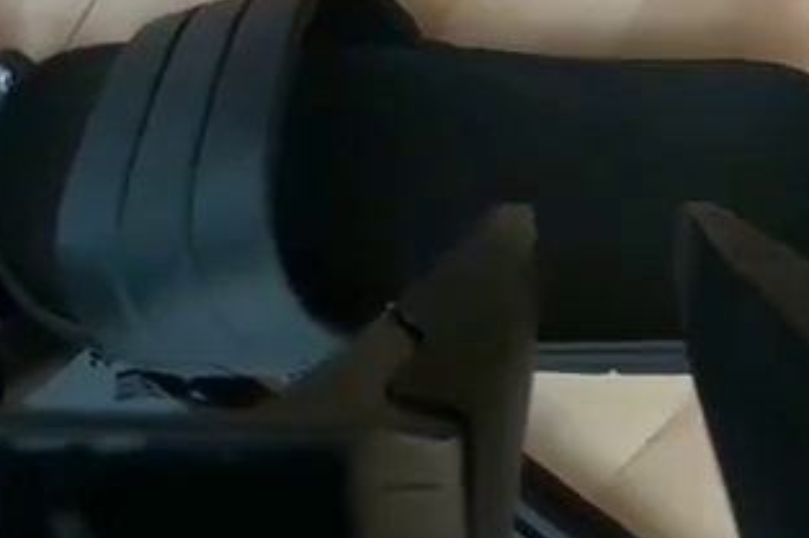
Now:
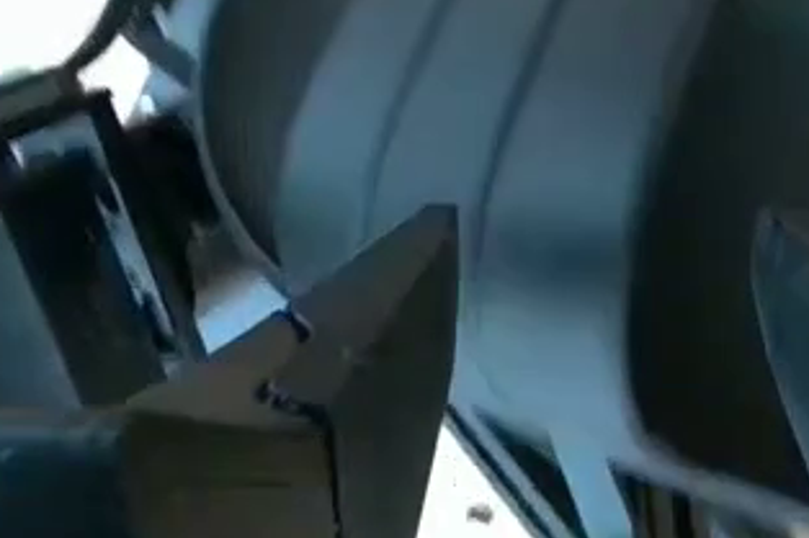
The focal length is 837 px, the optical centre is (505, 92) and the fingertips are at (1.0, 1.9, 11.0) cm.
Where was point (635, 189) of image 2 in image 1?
[265, 185]
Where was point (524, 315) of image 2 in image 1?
[236, 282]
